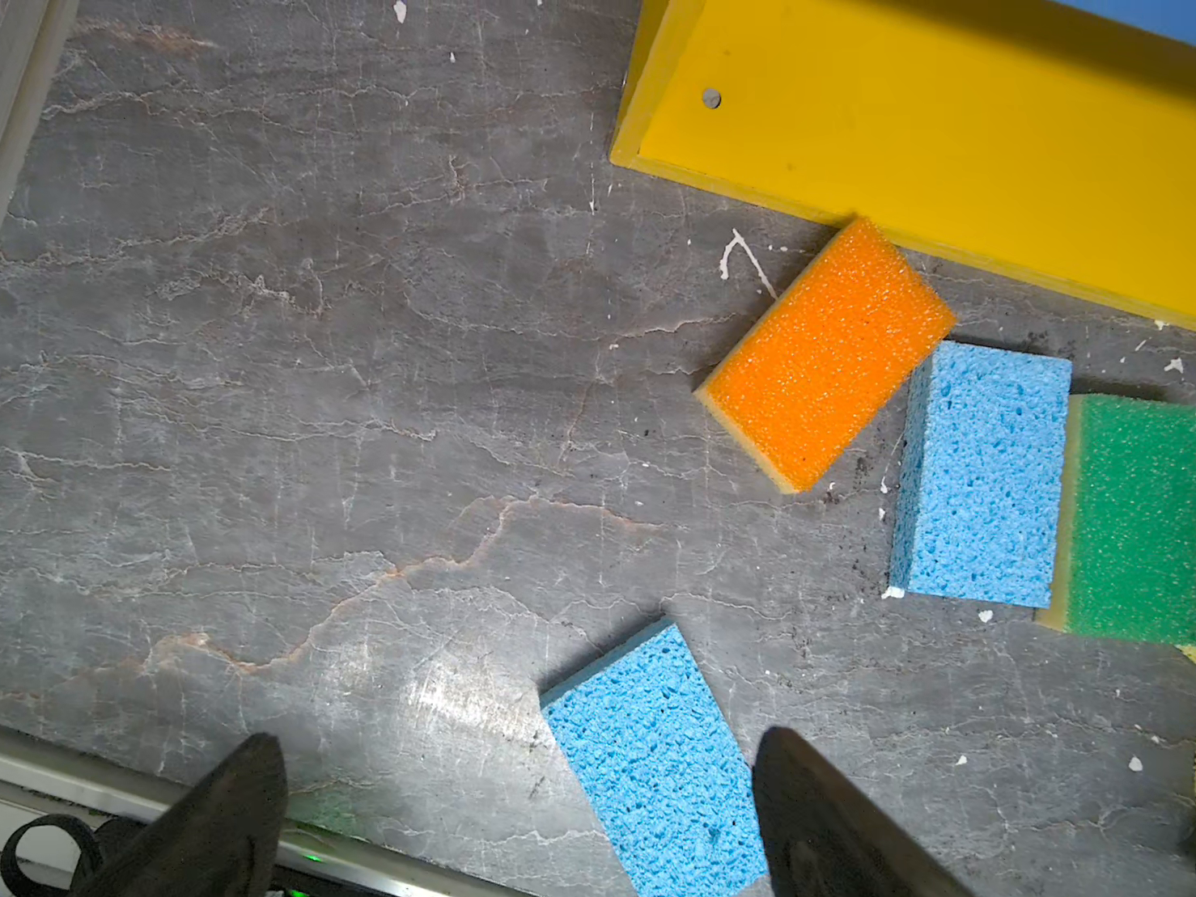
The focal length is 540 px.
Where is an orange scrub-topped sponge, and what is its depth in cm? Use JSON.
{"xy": [854, 325], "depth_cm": 26.8}
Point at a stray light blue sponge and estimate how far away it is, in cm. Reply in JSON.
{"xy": [632, 716], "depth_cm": 26.0}
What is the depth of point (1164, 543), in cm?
27.4
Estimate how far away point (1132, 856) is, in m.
0.290
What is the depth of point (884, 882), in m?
0.064
